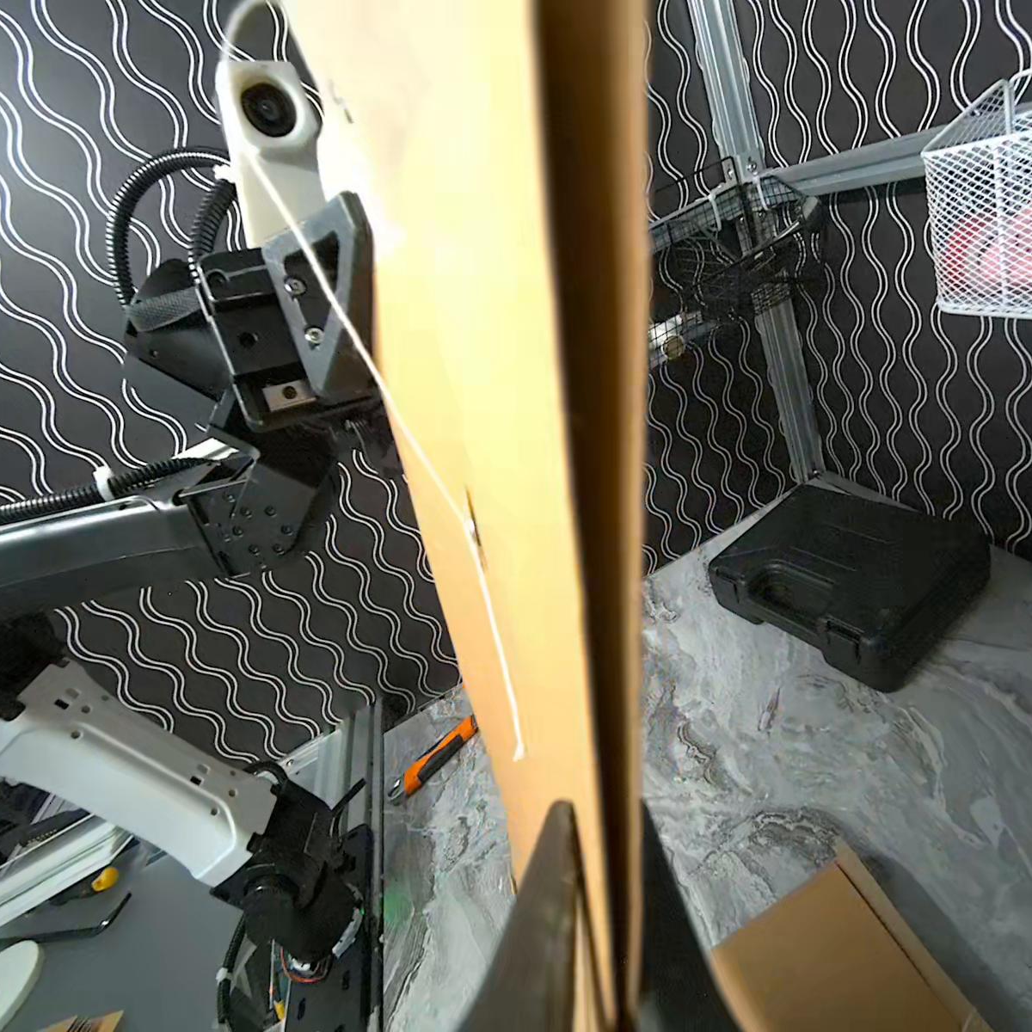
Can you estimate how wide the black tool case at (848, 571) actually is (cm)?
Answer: 23.0 centimeters wide.
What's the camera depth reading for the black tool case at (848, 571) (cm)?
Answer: The depth is 59.8 centimeters.
